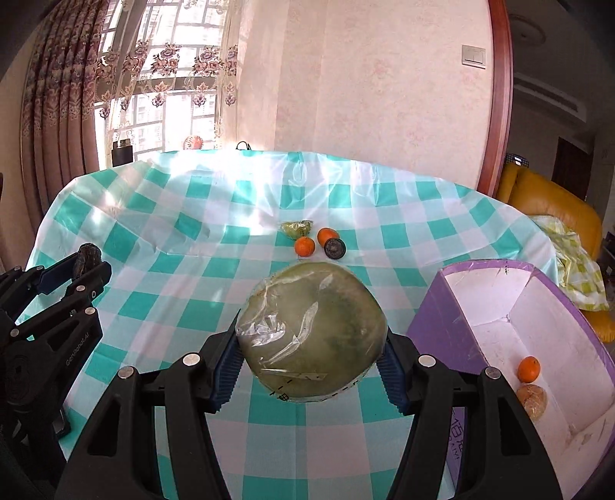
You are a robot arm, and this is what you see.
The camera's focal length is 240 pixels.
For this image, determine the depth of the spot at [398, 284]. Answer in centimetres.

39 cm.

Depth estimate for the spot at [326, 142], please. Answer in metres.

1.01 m.

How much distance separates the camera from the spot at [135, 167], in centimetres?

39 cm.

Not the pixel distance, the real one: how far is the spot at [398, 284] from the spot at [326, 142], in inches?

33 in.

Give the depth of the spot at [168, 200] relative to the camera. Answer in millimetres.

439 mm.

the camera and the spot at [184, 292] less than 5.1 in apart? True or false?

False.

